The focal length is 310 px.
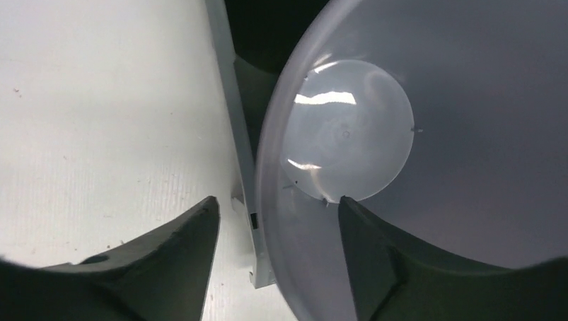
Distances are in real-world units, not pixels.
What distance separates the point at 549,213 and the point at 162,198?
0.393 m

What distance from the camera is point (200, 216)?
0.373ft

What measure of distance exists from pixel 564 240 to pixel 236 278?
1.135 feet

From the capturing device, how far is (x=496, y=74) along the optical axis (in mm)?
238

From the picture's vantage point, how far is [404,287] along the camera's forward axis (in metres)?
0.073

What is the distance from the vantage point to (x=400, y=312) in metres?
0.073

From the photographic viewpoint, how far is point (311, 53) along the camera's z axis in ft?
0.458

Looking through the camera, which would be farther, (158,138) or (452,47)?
(158,138)

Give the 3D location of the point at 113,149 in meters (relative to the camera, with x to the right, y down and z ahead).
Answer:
(-0.213, -0.014, 0.377)

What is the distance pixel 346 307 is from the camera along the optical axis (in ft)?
0.654

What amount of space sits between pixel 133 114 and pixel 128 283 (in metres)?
0.372

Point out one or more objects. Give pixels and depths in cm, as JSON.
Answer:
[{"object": "pale bucket", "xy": [476, 135], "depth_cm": 27.4}]

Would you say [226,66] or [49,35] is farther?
[49,35]

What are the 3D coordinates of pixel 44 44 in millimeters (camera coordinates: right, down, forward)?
(-287, -140, 363)

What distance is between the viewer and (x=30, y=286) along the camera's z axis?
41mm

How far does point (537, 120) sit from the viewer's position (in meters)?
0.236

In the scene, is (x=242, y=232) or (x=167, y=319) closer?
(x=167, y=319)

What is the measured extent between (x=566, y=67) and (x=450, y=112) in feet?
0.281
